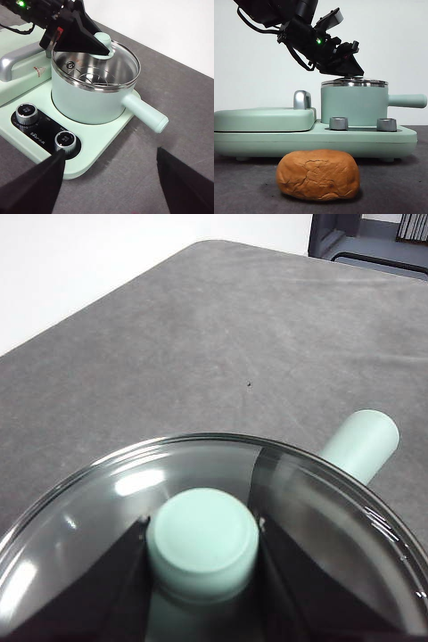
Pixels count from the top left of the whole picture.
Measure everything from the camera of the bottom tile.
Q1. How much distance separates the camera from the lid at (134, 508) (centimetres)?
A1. It's roughly 16.6 cm from the lens.

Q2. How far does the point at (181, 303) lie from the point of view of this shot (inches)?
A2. 23.4 in, roughly.

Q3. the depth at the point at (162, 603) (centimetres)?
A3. The depth is 10.4 cm.

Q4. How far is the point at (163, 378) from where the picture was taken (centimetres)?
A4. Roughly 46.5 cm from the viewpoint.

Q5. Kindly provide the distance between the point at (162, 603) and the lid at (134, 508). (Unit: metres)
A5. It's about 0.067 m.

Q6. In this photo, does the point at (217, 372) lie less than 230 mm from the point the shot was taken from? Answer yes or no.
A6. No.

